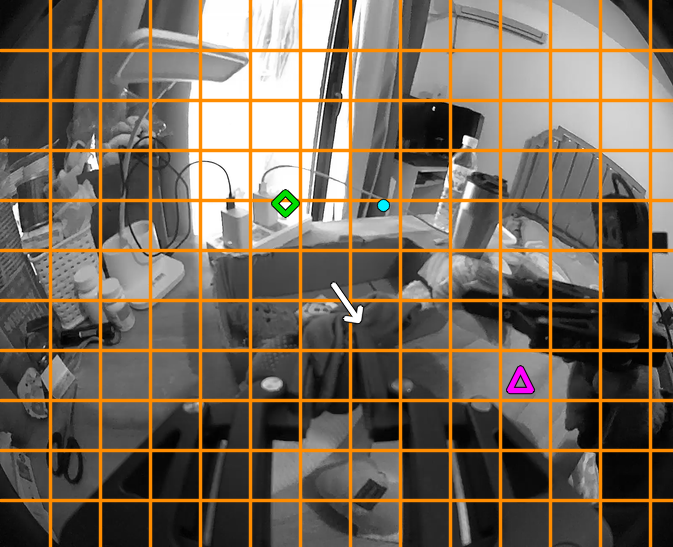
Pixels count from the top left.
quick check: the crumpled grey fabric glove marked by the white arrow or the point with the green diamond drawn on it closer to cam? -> crumpled grey fabric glove marked by the white arrow
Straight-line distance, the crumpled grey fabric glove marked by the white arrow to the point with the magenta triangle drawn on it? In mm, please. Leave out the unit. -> 282
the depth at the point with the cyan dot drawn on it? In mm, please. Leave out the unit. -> 1268
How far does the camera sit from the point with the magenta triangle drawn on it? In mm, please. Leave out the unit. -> 246
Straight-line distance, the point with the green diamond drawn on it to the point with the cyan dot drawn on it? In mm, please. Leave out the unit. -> 876
